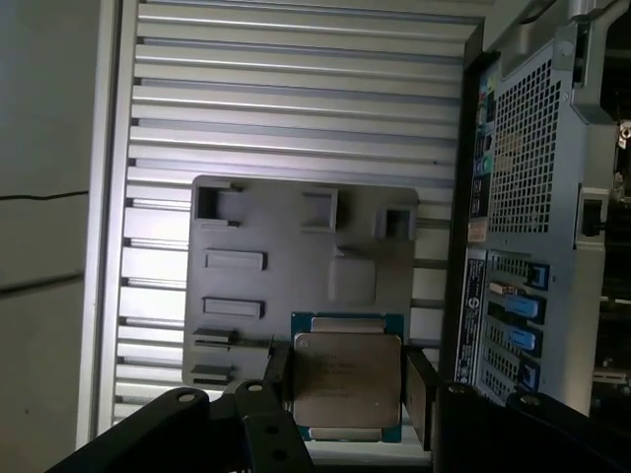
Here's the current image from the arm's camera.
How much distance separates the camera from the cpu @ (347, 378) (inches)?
About 6.1 inches.

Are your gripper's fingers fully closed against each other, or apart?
Apart

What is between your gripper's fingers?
A square processor chip with a metal top and a blue-green edge is between the fingers.

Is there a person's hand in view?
No

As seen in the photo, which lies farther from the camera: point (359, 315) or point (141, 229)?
That's point (141, 229).

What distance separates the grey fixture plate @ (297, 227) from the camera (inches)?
14.8 inches or so.

